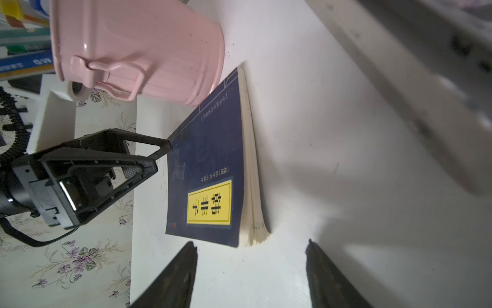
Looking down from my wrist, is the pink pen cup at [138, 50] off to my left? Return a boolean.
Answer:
true
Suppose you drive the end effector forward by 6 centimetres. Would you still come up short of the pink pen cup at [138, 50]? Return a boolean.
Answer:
true
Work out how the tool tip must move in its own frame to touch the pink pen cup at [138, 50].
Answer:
left 8.7 centimetres, then up 9.5 centimetres, then forward 9.3 centimetres
